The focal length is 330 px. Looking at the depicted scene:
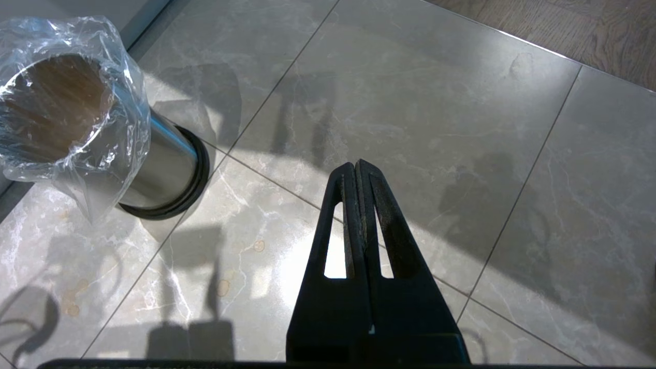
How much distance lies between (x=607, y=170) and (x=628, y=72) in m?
0.245

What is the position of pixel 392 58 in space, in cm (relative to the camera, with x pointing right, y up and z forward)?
(15.5, 29.9, 79.1)

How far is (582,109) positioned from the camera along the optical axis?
71.2 centimetres

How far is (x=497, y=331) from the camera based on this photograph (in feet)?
1.982

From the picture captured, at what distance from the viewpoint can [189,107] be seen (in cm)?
80.4

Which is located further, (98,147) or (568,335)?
(568,335)

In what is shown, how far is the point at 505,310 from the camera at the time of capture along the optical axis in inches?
24.15

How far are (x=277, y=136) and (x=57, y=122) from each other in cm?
40.0

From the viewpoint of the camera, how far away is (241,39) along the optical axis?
84.5 cm

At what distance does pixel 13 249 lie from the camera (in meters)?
0.745

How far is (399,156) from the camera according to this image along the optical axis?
0.721m

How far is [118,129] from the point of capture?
0.491 meters

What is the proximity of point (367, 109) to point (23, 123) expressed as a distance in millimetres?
627

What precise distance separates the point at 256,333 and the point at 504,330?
0.466m

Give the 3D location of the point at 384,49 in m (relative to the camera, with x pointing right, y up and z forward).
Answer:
(0.137, 0.325, 0.801)

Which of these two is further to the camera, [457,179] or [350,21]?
[350,21]

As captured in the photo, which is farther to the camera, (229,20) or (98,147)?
(229,20)
